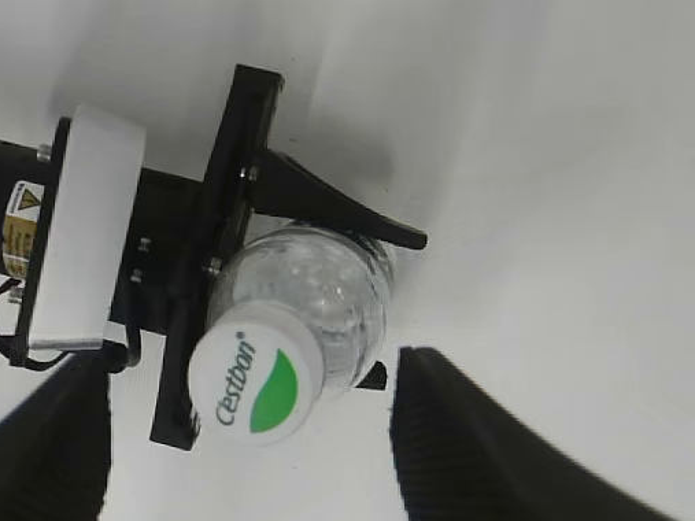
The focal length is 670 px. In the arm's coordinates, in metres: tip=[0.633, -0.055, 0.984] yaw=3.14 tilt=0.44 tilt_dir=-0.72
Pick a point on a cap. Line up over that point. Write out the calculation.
Cap: at (257, 385)
Spot straight below the gripper: (289, 360)
Error right in the image: about -0.006 m
Error up in the image: about -0.006 m
Image right, in the arm's axes = (cos(yaw), sin(yaw)) = (cos(3.14), sin(3.14)) = (-1.000, 0.002)
Image up, in the arm's axes = (-sin(yaw), cos(yaw)) = (-0.002, -1.000)
Move = error right * image right + error up * image up = -0.006 * (-1.000, 0.002) + (-0.006) * (-0.002, -1.000) = (0.006, 0.006) m
Goal = tip + move = (0.633, -0.055) + (0.006, 0.006) = (0.639, -0.049) m
Distance to move = sqrt(0.006^2 + 0.006^2) = 0.008 m
Lined up before the move (within 0.02 m)? 0.008 < 0.02, so yes
